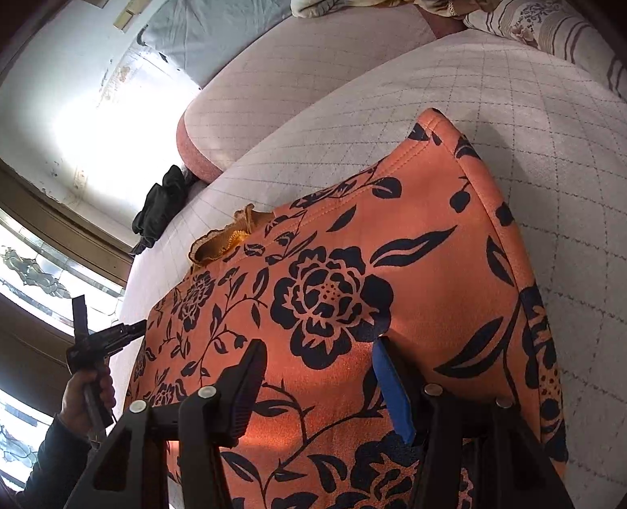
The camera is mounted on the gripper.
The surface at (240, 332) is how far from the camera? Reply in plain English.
The surface at (240, 332) appears at a camera distance of 16.7 centimeters.

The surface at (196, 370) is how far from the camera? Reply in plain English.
The surface at (196, 370) appears at a camera distance of 17.8 centimeters.

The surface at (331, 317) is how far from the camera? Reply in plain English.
The surface at (331, 317) appears at a camera distance of 12.7 centimeters.

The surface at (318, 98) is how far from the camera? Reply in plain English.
The surface at (318, 98) appears at a camera distance of 45.7 centimeters.

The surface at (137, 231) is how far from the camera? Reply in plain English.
The surface at (137, 231) appears at a camera distance of 72.7 centimeters.

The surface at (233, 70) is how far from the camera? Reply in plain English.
The surface at (233, 70) appears at a camera distance of 44.7 centimeters.

